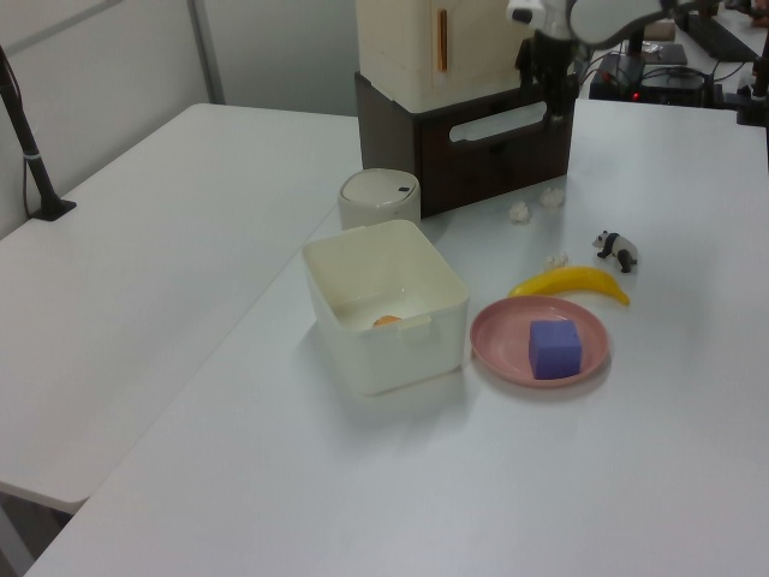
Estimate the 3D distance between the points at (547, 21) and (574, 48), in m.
0.07
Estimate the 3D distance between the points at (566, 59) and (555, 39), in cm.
3.9
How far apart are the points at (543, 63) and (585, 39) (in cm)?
17.5
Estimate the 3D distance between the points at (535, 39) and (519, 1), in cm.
6.6
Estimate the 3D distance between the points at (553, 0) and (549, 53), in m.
0.09
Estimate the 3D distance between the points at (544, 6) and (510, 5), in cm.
5.7
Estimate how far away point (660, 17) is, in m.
0.95
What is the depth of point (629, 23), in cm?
96.8
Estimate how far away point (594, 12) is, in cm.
97.6
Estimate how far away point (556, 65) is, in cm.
118.0
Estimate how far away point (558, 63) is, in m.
1.18
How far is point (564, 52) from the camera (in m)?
1.16
